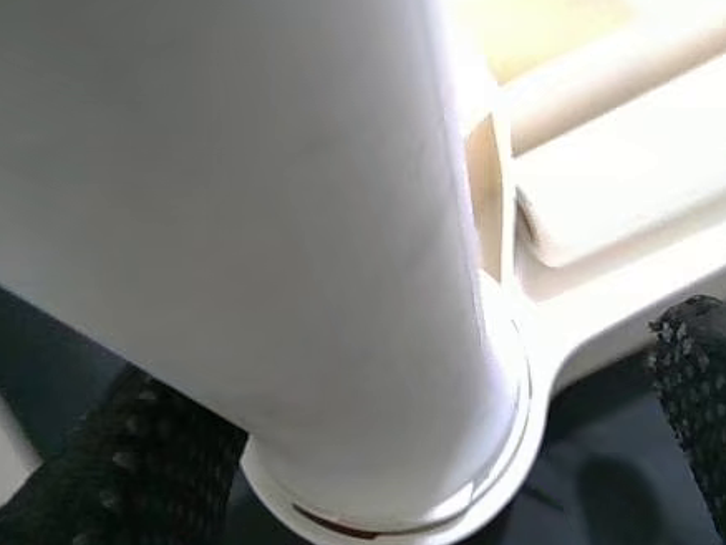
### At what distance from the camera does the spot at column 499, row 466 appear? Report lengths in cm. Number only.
9.7

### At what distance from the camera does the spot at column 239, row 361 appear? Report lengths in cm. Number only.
6.6

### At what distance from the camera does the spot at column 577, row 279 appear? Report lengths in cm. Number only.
12.1

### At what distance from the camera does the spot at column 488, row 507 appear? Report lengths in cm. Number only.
9.5

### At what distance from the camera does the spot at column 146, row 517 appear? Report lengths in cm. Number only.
6.5

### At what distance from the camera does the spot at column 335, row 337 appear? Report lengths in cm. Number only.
6.5

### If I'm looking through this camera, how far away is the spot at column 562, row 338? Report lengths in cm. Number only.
11.1

